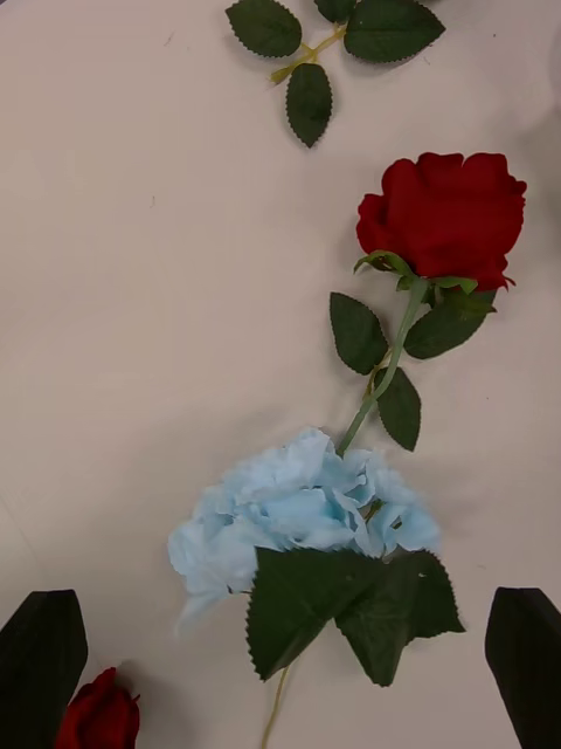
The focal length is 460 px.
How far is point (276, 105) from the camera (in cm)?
28.5
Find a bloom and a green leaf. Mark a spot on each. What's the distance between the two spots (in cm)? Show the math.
Bloom: at (455, 214), depth ≈ 22.2 cm
Green leaf: at (371, 29), depth ≈ 26.7 cm
Offset in the image plane ≈ 12.9 cm
Depth offset = 26.7 − 22.2 = 4.5 cm
Straight-line distance = √(offset in the image plane² + depth offset²) = √(12.9² + 4.5²) = 13.7 cm
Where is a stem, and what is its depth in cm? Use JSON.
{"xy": [420, 287], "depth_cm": 25.1}
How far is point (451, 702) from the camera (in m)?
0.334
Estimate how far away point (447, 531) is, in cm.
31.5
